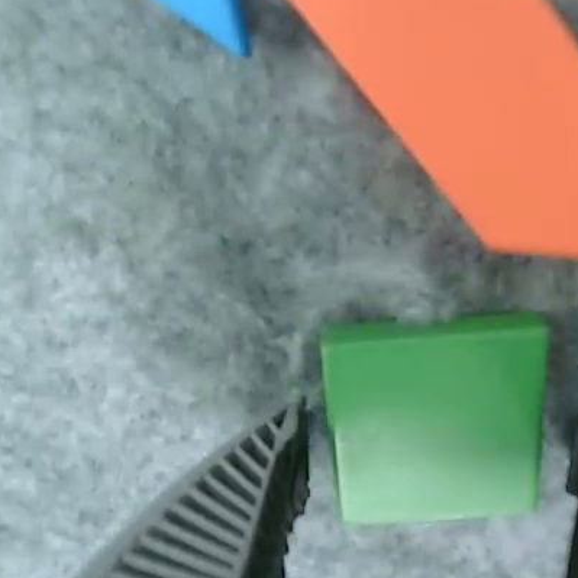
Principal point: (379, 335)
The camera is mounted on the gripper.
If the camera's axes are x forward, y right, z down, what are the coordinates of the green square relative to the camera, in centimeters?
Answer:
(10.8, 0.9, 1.2)
